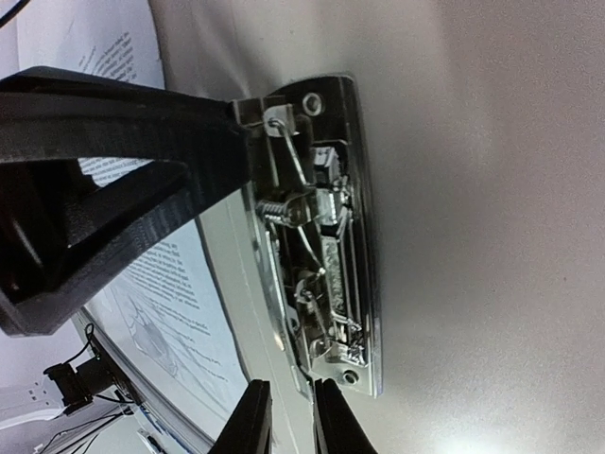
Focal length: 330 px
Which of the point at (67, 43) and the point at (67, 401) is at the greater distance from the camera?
point at (67, 401)
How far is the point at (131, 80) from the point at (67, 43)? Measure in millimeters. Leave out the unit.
137
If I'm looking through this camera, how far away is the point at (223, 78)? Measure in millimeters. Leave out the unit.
92
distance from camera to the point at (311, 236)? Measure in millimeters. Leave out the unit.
85
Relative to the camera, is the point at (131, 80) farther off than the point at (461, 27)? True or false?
True.
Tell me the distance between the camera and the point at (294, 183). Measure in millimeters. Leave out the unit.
83
